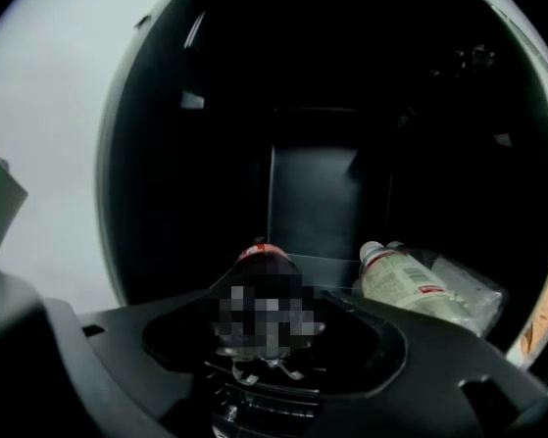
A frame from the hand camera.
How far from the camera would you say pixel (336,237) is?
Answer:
33.4 cm
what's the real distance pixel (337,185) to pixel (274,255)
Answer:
26.5 cm
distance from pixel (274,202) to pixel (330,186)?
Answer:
13.9 cm
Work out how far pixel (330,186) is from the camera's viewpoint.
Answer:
32.1 cm
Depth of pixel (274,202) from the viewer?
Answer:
35.9 cm
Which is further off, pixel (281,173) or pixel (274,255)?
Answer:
Pixel (281,173)
